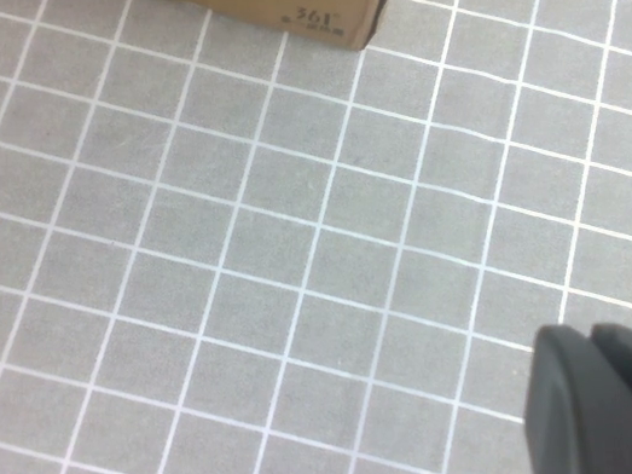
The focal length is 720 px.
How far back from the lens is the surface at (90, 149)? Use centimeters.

41.8 centimeters.

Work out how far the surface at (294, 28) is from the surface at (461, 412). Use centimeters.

24.3 centimeters.

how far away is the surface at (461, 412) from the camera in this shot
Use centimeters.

39.5 centimeters.

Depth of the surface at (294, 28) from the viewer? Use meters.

0.440 meters.

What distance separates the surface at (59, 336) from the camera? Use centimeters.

39.0 centimeters.

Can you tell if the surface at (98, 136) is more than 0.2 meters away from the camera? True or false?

True.

